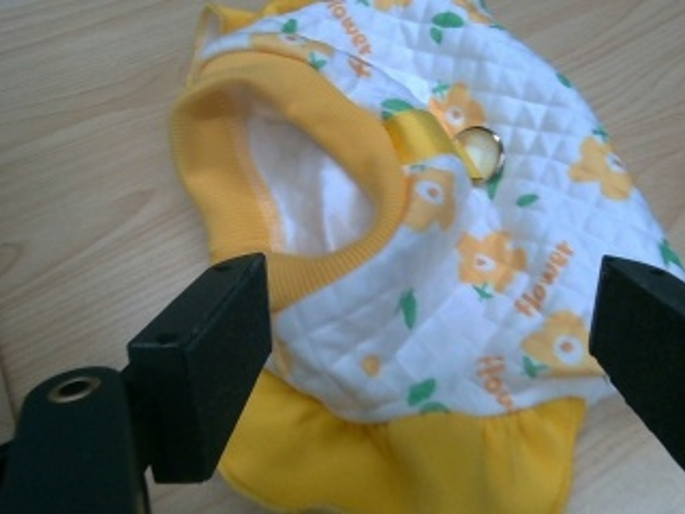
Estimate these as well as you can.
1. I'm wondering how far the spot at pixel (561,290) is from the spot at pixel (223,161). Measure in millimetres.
128
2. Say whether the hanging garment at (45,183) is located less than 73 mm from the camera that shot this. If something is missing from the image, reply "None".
None
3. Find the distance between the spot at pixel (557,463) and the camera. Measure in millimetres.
133
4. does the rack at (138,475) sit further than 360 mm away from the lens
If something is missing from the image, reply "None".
None
